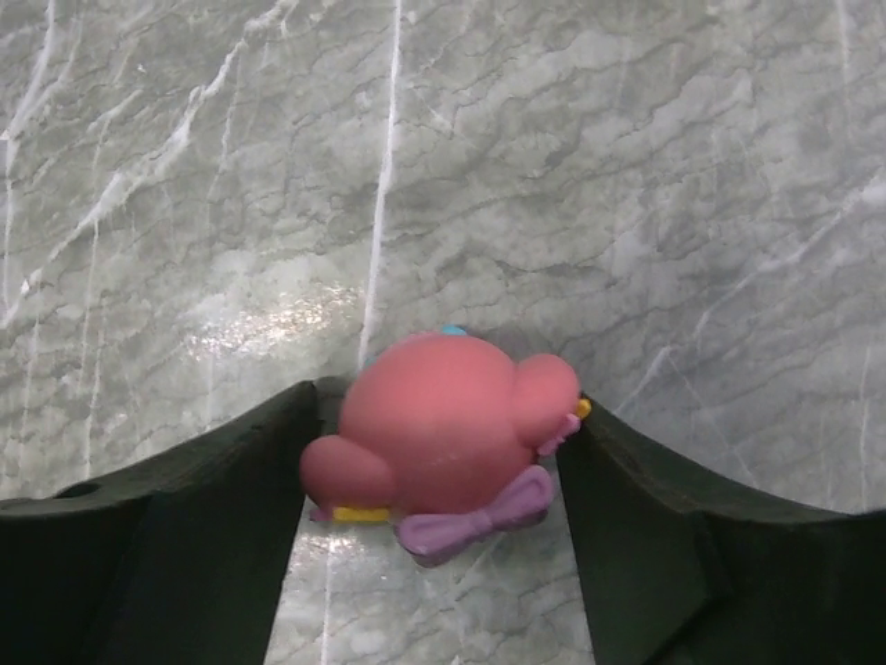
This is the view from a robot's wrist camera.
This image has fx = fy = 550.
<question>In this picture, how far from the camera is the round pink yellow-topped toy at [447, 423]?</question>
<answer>10.9 centimetres</answer>
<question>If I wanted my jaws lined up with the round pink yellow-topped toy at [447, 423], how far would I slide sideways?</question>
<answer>0.4 centimetres right</answer>
